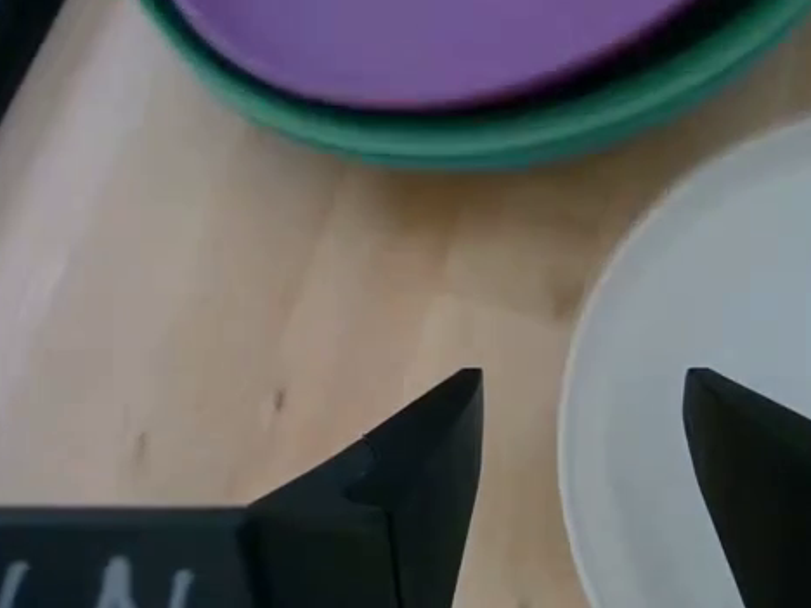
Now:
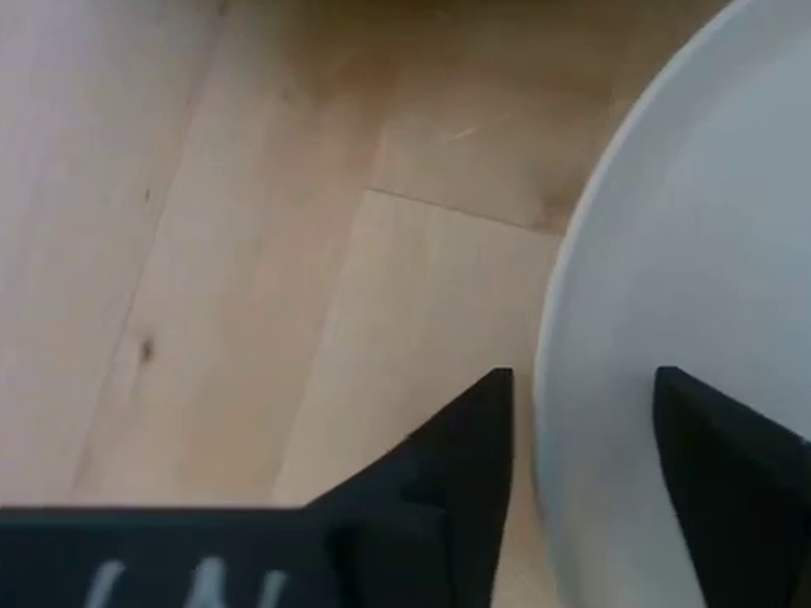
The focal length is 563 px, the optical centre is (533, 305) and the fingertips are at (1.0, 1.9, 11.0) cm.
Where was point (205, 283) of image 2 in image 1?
[322, 354]
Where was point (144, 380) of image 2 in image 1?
[278, 421]
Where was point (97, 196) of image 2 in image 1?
[249, 295]
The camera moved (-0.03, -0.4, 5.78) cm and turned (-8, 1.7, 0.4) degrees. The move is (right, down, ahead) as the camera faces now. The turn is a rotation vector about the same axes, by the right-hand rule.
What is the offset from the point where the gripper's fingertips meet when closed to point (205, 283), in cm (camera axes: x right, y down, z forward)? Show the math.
Match in image 1: (322, 354)
Lens distortion: small
Corrected for the turn = (322, 354) rotated by (8, -1.7, -0.4) degrees = (303, 277)
Disparity in x = 303 - 205 = 98 px
Pixels from centre = 303 - 533 = -230 px
Depth = (focal length · move right - pixels from centre · move ahead) / disparity = (563 · (-0.03) - (-230) · 5.78) / 98 = (-16.89 - (-1329.4)) / 98 = 1312.51 / 98 = 13.4 cm
Right of the camera = (x - centre x) · depth / focal length = (205 - 533) · 13.4 / 563 = -7.8 cm
Down from the camera = (y - centre y) · depth / focal length = (283 - 305) · 13.4 / 563 = -0.5 cm
Offset = (right, down, depth) - fingertips = (-7.8, -0.5, 13.4) - (1.0, 1.9, 11.0) = (-8.8, -2.4, 2.4) cm
Between the fingers? no
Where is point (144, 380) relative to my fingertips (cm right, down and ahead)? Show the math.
Match in image 1: (278, 421)
Lens distortion: small
Corrected for the turn = (278, 421) rotated by (8, -1.7, -0.4) degrees = (263, 344)
Disparity in x = 263 - 144 = 119 px
Pixels from centre = 263 - 533 = -270 px
Depth = (focal length · move right - pixels from centre · move ahead) / disparity = (563 · (-0.03) - (-270) · 5.78) / 119 = (-16.89 - (-1560.6)) / 119 = 1543.71 / 119 = 13.0 cm
Right of the camera = (x - centre x) · depth / focal length = (144 - 533) · 13.0 / 563 = -9.0 cm
Down from the camera = (y - centre y) · depth / focal length = (380 - 305) · 13.0 / 563 = 1.7 cm
Offset = (right, down, depth) - fingertips = (-9.0, 1.7, 13.0) - (1.0, 1.9, 11.0) = (-10.0, -0.2, 2.0) cm
Between the fingers? no
